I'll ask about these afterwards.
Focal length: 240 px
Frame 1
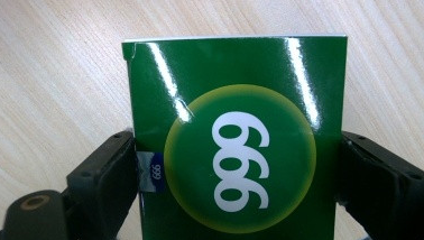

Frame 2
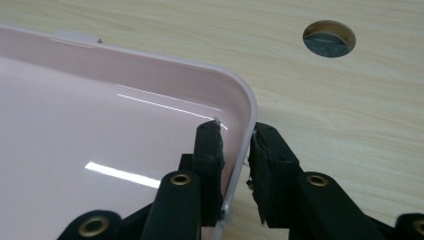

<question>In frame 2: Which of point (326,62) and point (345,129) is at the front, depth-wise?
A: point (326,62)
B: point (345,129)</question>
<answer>B</answer>
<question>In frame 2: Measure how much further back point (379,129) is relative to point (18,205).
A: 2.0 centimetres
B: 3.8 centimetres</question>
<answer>B</answer>
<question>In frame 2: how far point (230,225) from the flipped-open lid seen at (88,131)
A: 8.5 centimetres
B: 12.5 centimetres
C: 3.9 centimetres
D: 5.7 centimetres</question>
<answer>B</answer>
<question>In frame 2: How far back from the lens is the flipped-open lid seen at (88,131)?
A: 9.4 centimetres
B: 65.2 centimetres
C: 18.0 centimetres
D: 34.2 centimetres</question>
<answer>C</answer>
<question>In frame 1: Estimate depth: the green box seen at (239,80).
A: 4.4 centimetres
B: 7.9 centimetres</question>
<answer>B</answer>
